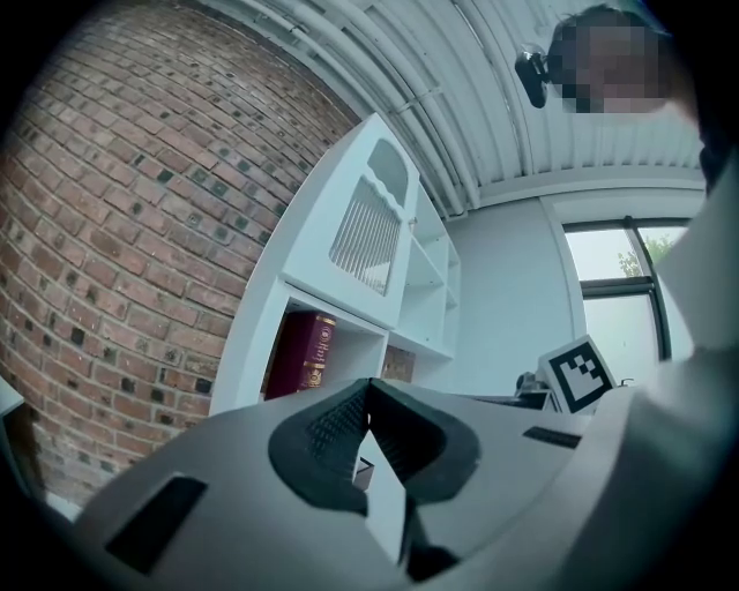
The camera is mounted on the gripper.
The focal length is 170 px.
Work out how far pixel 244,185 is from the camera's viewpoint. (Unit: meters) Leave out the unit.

0.418

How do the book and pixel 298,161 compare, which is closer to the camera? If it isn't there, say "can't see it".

book

